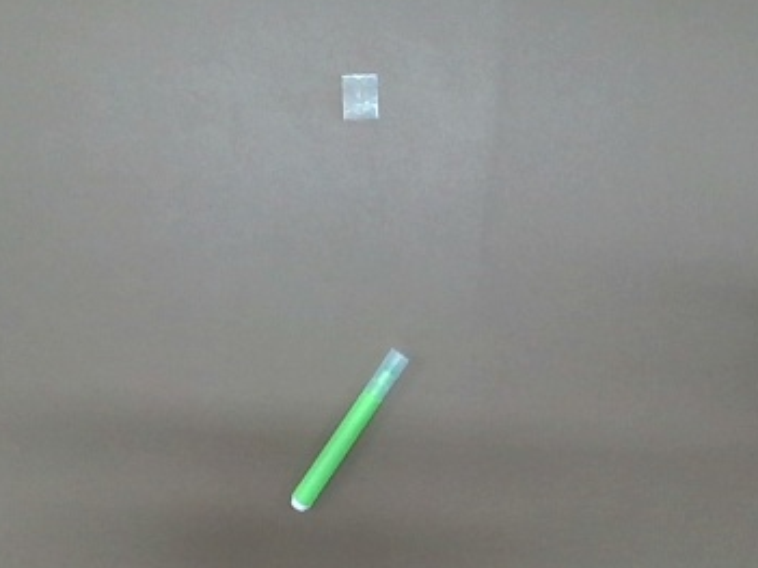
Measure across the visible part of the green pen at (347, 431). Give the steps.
Physical span ≈ 13.2 cm
Opposite edges: (295, 509), (401, 353)
Span in the image = √((401 − 295)² + (509 − 353)²) = 189 px
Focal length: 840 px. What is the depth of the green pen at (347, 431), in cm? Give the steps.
Depth = focal length × physical span / span in the image = 840 × 13.2 / 189 = 58.7 cm
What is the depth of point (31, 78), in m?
0.559
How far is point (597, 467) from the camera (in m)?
0.591
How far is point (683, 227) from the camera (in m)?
0.570
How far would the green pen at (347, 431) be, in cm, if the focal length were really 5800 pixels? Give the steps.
Depth = focal length × physical span / span in the image = 5800 × 13.2 / 189 = 405.1 cm
